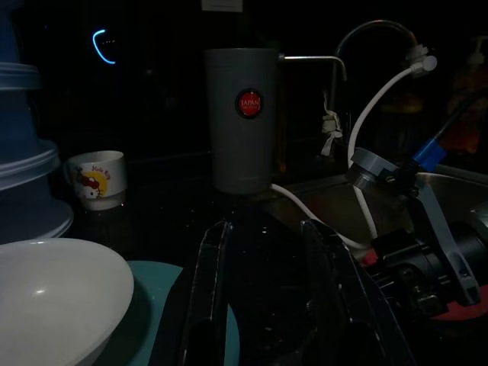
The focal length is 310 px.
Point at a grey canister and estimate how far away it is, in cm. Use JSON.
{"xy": [241, 74], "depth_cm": 49.4}
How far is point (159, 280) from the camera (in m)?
0.315
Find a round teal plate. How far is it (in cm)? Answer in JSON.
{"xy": [130, 347], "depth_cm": 24.0}
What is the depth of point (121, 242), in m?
0.408
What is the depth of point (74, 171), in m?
0.476
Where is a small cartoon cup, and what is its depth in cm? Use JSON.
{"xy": [95, 174], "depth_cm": 47.7}
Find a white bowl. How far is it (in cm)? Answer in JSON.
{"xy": [66, 289], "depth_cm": 27.6}
